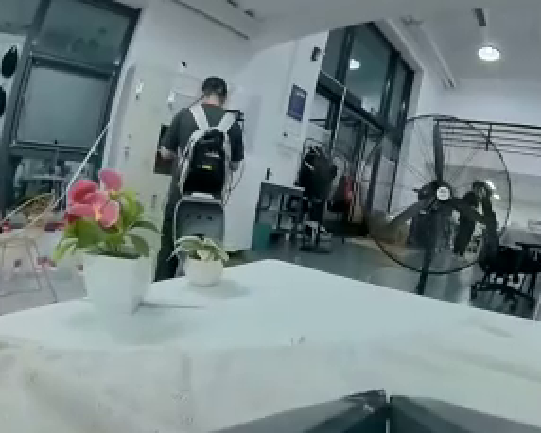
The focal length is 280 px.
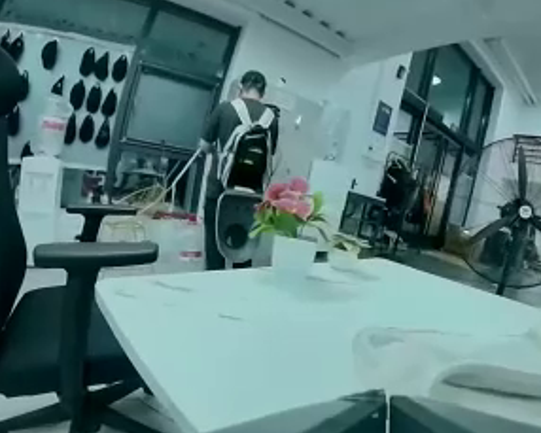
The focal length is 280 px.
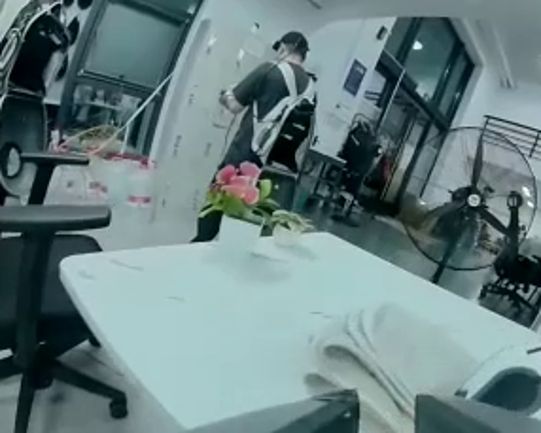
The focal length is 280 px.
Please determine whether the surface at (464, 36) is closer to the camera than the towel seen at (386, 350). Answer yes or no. no
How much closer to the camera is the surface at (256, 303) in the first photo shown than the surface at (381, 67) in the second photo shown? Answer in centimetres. 327
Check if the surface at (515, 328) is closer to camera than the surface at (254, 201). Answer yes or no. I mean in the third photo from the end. yes
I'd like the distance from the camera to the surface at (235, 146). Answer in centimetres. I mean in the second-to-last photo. 190
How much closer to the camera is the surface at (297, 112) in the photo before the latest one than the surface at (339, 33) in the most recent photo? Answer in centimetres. 48
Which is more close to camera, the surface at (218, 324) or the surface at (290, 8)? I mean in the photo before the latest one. surface at (218, 324)
